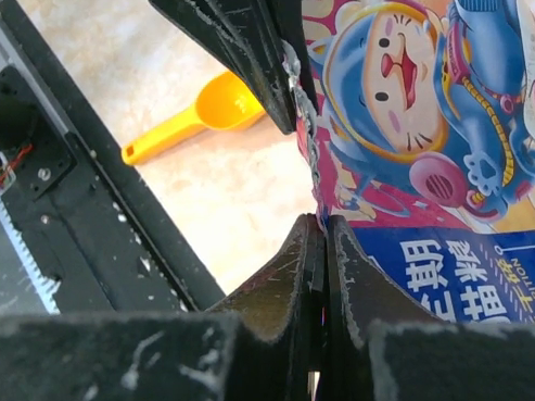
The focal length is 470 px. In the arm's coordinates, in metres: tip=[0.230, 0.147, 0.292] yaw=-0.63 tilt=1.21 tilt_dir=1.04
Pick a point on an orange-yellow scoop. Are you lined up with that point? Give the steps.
Orange-yellow scoop: pixel (227, 109)
Going straight down, the gripper lands at: (413, 285)
Error right in the picture ≈ -0.179 m
Error up in the picture ≈ 0.176 m
Picture right, in the arm's axes = (cos(yaw), sin(yaw)) = (cos(-0.63), sin(-0.63)) = (0.808, -0.589)
Picture up, in the arm's axes = (-sin(yaw), cos(yaw)) = (0.589, 0.808)
Move = error right × picture right + error up × picture up = -0.179 × (0.808, -0.589) + 0.176 × (0.589, 0.808) = (-0.041, 0.248) m
Target = tip + move = (0.230, 0.147) + (-0.041, 0.248) = (0.189, 0.395) m
Distance to move = √((-0.041)² + 0.248²) = 0.251 m
Lined up (within 0.02 m)? 0.251 ≥ 0.02, so no
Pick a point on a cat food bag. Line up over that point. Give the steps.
Cat food bag: pixel (450, 142)
Going straight down, the gripper lands at: (413, 285)
Error right in the picture ≈ 0.041 m
Error up in the picture ≈ 0.059 m
Picture right, in the arm's axes = (cos(yaw), sin(yaw)) = (cos(-0.63), sin(-0.63)) = (0.808, -0.589)
Picture up, in the arm's axes = (-sin(yaw), cos(yaw)) = (0.589, 0.808)
Move = error right × picture right + error up × picture up = 0.041 × (0.808, -0.589) + 0.059 × (0.589, 0.808) = (0.068, 0.024) m
Target = tip + move = (0.230, 0.147) + (0.068, 0.024) = (0.298, 0.171) m
Distance to move = √(0.068² + 0.024²) = 0.072 m
Lined up before moving (within 0.02 m)? 0.072 ≥ 0.02, so no
